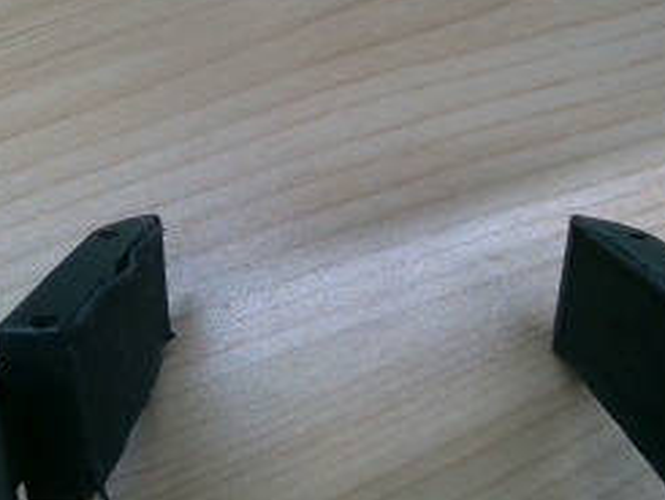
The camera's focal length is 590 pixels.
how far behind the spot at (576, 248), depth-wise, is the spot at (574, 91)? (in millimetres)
48 millimeters
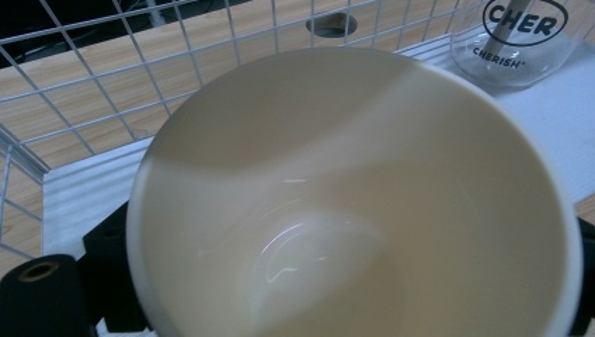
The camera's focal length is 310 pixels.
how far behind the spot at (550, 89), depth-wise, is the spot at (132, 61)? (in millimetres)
59 millimeters
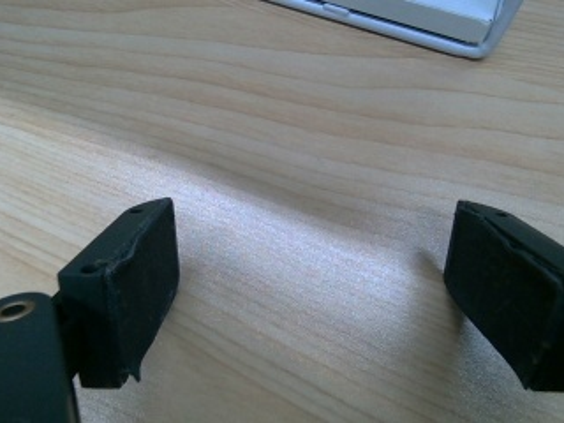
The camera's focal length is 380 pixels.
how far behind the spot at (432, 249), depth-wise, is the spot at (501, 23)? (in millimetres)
23 millimeters
